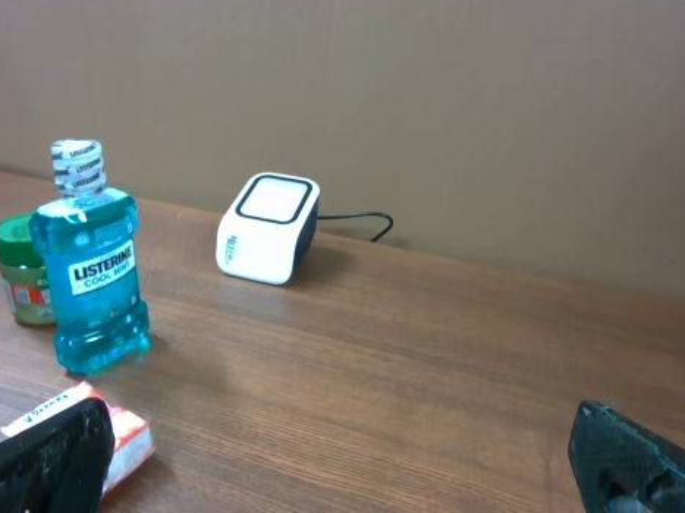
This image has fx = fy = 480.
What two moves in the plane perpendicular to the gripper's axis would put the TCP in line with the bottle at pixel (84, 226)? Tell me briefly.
Shift 17.8 cm left and 5.0 cm down.
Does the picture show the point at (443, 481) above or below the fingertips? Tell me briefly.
The point at (443, 481) appears below the fingertips in the picture.
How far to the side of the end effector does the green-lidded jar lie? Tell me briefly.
26.3 cm left, more or less.
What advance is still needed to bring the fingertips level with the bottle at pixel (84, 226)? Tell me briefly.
Something like 22.8 cm.
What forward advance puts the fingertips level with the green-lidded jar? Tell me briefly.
It's 27.1 cm.
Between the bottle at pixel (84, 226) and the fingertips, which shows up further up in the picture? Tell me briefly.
The bottle at pixel (84, 226) is further up in the picture.
